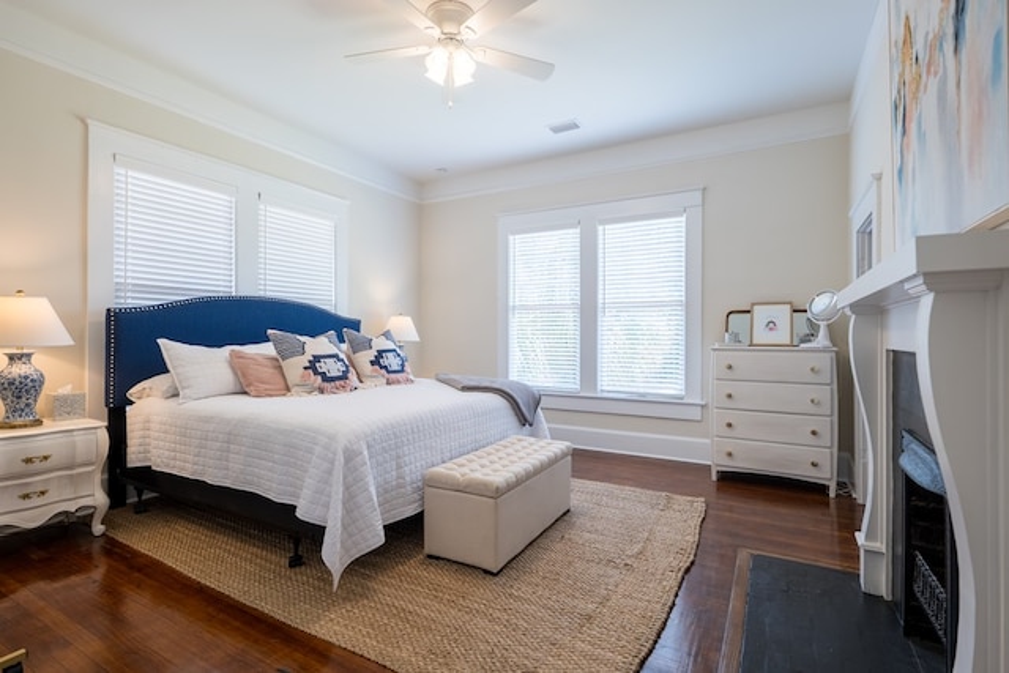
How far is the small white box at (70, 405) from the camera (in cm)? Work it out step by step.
Opposite edges: (51, 405), (85, 405)
Actual size ~ 18.6 cm
Size in the image = 85 - 51 = 34 px
Focal length ~ 490 px
Depth = focal length * actual size / size in the image = 490 * 18.6 / 34 = 268.1 cm
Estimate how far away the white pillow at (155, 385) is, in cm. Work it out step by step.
Opposite edges: (126, 395), (175, 384)
Actual size ~ 30.7 cm
Size in the image = sqrt((175 - 126)**2 + (395 - 384)**2) = 50 px
Depth = focal length * actual size / size in the image = 490 * 30.7 / 50 = 300.9 cm
